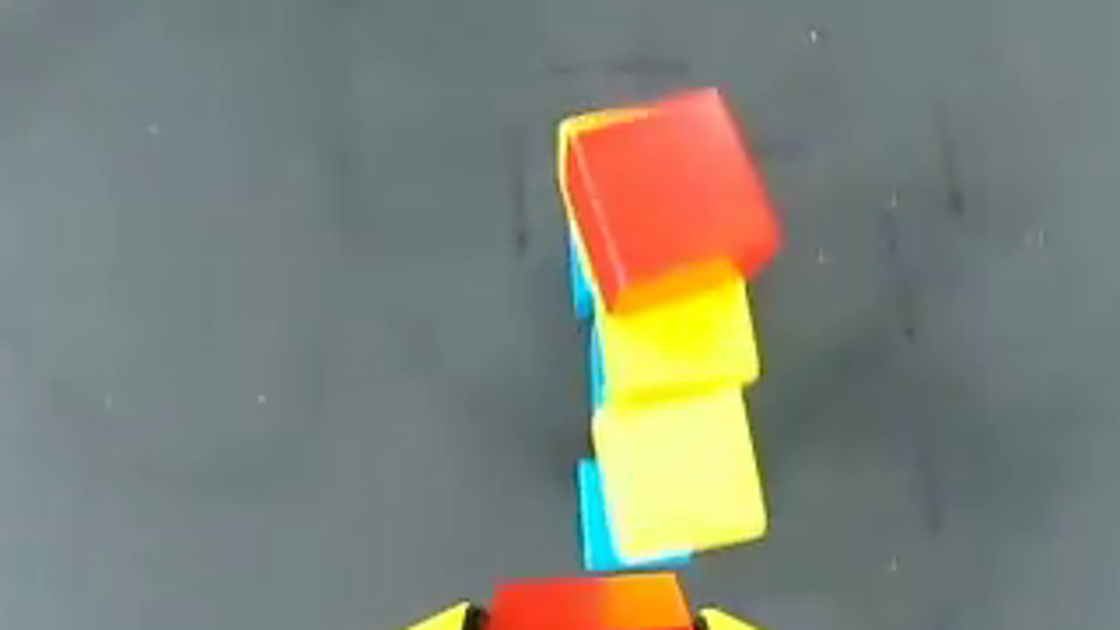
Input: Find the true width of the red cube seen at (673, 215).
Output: 33 mm.
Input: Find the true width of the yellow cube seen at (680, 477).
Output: 31 mm.
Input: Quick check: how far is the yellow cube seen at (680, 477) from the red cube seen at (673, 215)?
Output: 53 mm.
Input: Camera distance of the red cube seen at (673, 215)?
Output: 125 mm.
